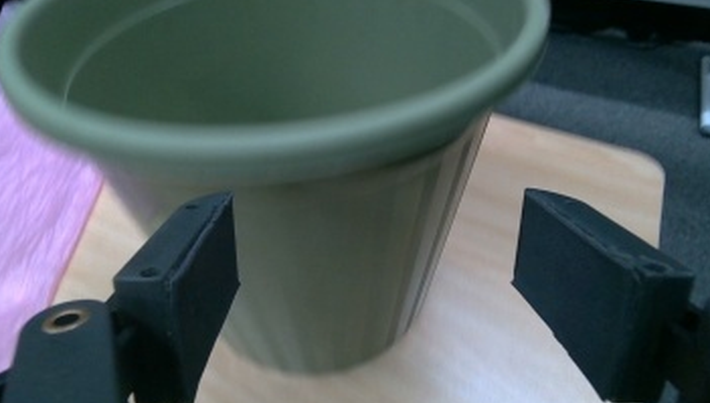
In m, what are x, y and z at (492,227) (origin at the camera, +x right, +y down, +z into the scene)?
(0.107, 0.020, 0.347)

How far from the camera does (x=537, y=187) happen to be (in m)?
0.378

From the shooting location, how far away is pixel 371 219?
159 millimetres

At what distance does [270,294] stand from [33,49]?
0.486ft

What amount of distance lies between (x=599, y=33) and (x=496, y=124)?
6.278ft

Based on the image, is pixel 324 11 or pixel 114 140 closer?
pixel 114 140

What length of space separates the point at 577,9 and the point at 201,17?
211.8 centimetres

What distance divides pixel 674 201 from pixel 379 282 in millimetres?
1377

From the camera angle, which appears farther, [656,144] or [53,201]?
[656,144]

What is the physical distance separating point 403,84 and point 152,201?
0.611ft

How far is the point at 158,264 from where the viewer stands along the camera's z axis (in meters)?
0.066

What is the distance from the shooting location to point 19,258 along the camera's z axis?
333 millimetres

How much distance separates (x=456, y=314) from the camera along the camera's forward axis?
29.6cm

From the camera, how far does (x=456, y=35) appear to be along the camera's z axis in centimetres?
24.4

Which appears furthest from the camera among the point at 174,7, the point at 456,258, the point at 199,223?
the point at 456,258

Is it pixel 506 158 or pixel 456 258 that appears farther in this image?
pixel 506 158

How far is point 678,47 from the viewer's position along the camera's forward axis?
6.076ft

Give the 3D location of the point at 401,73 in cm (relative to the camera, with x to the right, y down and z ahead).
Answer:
(3.1, -8.4, 28.8)

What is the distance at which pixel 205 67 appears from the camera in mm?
288

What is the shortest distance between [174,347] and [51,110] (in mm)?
115

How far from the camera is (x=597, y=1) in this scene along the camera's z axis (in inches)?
74.19

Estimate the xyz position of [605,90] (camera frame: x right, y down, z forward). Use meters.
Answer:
(0.934, -0.415, 1.650)

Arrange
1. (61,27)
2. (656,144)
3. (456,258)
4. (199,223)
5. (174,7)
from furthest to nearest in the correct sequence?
(656,144)
(456,258)
(174,7)
(61,27)
(199,223)
